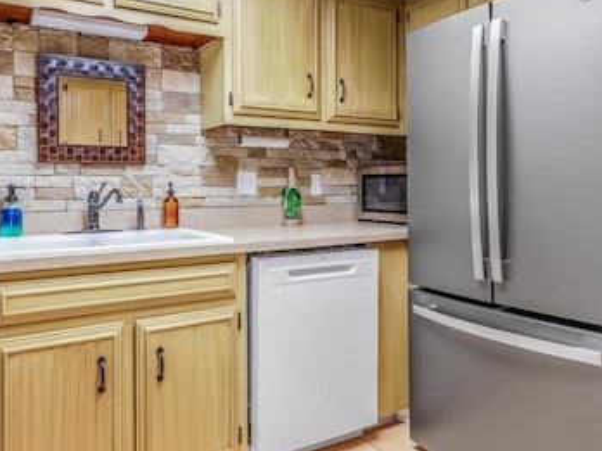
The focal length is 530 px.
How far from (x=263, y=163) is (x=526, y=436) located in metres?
1.62

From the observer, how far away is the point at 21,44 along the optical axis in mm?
1997

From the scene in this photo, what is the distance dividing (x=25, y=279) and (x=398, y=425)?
1788 mm

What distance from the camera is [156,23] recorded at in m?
2.04

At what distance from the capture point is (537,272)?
1.76 m

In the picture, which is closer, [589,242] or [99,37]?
[589,242]

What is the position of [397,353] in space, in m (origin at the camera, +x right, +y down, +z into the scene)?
(0.42, 0.57, 2.51)

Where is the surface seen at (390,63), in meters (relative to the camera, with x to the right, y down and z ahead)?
(0.48, -0.89, 2.84)

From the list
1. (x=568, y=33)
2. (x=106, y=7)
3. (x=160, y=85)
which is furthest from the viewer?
(x=160, y=85)

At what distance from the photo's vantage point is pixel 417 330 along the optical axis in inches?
88.9

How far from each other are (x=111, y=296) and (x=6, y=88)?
3.24ft

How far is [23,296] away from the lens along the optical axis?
1551mm

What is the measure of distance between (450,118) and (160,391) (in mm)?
1419

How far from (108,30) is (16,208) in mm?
798

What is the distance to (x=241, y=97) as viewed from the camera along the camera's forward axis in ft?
7.59

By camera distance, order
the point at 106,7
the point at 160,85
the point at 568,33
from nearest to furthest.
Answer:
the point at 568,33
the point at 106,7
the point at 160,85

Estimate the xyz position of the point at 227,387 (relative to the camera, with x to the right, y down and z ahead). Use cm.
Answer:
(-28, 59, 201)

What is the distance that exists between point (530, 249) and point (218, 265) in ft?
3.42

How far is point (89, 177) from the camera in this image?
7.23ft

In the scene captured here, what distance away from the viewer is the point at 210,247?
73.8 inches

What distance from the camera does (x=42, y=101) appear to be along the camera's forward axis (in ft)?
6.70

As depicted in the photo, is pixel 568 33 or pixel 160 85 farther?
pixel 160 85

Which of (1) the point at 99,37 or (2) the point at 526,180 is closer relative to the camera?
(2) the point at 526,180
